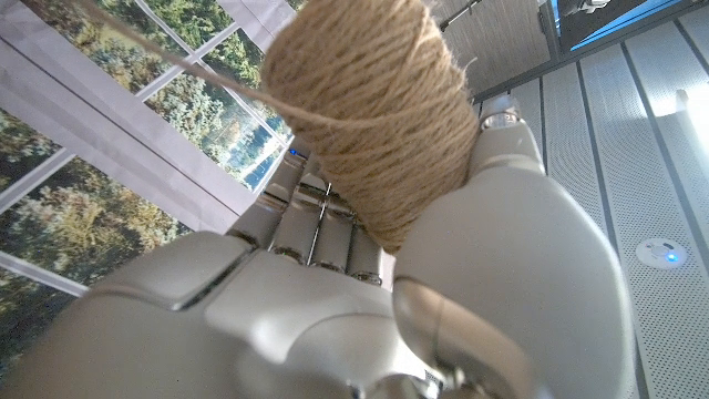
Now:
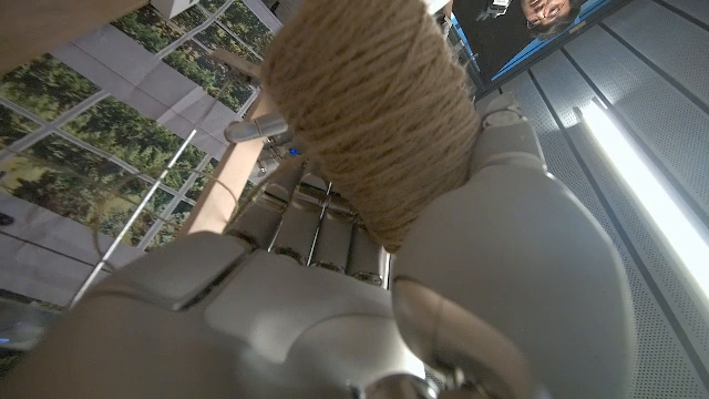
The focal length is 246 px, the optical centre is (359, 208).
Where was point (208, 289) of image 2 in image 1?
on the gripper
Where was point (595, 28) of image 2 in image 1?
out of view
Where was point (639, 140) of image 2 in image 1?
out of view
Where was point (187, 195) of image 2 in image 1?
[205, 60]
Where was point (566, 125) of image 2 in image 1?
[658, 114]
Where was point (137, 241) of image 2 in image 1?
[137, 89]
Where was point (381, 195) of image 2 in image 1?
moved
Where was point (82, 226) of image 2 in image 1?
[70, 46]
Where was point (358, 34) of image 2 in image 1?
moved
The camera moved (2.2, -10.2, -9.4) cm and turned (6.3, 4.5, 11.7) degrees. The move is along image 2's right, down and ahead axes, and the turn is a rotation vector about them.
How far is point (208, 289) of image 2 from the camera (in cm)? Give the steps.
Match in image 1: it moves with the camera, so can't triangulate
Depth ≈ 6.0 cm
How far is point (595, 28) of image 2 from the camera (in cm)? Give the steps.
Match in image 1: out of view, so can't triangulate
Depth ≈ 156.1 cm
